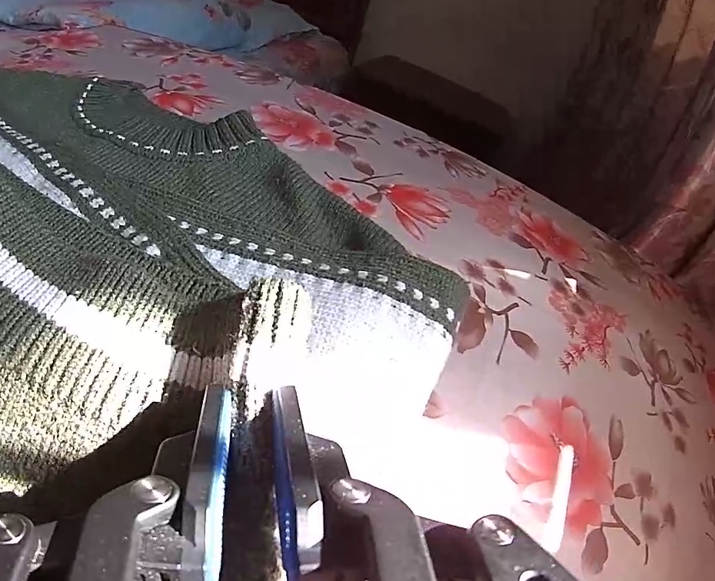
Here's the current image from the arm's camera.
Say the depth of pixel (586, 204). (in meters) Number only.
0.845

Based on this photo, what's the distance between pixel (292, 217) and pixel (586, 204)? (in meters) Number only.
0.783

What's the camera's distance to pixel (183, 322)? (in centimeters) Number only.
14.6

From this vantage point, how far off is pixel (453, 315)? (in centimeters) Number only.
20.6

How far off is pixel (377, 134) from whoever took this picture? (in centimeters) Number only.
40.2

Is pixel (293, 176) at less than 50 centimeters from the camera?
yep

